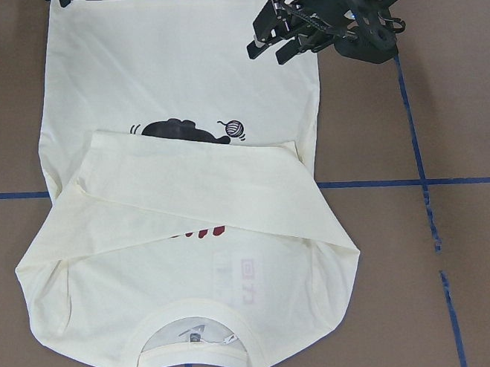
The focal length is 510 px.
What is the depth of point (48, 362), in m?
0.72
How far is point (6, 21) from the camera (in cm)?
95.6
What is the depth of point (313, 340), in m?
0.75
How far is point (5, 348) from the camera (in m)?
0.72
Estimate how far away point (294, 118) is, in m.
0.89
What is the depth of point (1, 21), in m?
0.96
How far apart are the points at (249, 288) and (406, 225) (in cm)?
27.3
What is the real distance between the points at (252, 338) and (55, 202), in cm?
36.1
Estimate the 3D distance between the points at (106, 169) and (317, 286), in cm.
37.5
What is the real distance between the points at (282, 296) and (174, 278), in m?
0.17
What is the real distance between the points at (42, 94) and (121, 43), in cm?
16.9
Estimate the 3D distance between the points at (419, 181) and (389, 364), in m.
0.29
